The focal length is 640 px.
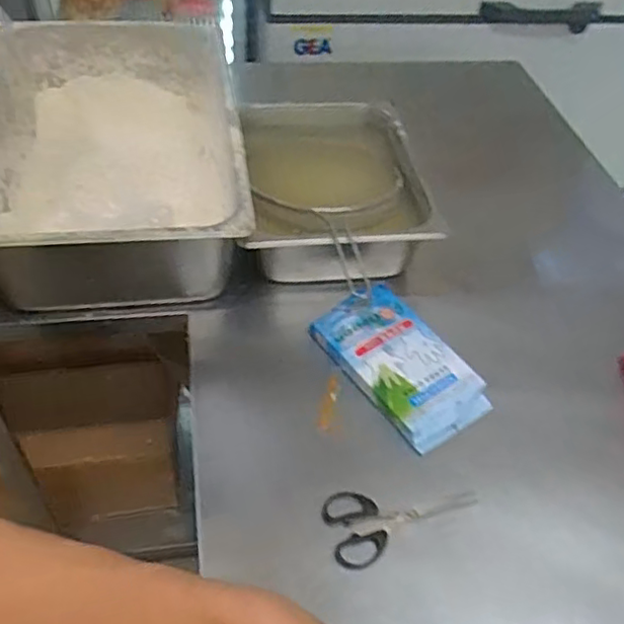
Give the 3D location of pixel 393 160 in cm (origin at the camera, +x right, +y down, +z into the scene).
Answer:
(13.0, -24.1, 102.6)

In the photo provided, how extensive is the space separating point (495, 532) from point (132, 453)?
777 millimetres

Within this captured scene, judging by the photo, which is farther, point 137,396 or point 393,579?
point 137,396

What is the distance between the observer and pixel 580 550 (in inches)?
25.26

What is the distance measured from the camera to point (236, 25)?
1.96 m

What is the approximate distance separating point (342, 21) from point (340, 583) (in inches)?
55.26

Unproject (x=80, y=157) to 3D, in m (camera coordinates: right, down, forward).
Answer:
(-0.376, -0.251, 1.046)

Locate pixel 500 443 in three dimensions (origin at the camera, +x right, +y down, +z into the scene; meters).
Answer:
(0.208, 0.145, 0.710)

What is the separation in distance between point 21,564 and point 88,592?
3.8 cm

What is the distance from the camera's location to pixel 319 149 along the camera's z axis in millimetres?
1022

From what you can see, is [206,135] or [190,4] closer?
[206,135]

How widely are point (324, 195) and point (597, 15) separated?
1216 millimetres

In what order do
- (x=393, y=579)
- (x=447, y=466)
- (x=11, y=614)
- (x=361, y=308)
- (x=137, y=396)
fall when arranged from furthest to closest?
(x=137, y=396), (x=361, y=308), (x=447, y=466), (x=393, y=579), (x=11, y=614)

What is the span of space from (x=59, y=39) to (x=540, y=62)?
4.529 feet

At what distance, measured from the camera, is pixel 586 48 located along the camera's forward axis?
1.85m

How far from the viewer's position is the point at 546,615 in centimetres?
61.1

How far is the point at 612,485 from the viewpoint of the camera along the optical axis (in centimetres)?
68.0

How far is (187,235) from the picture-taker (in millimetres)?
713

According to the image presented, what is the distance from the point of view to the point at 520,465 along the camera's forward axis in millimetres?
694

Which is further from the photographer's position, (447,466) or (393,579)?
(447,466)

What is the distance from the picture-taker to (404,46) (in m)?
1.68

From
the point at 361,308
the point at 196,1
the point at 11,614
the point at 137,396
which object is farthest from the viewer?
the point at 196,1

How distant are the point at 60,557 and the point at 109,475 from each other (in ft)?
3.04
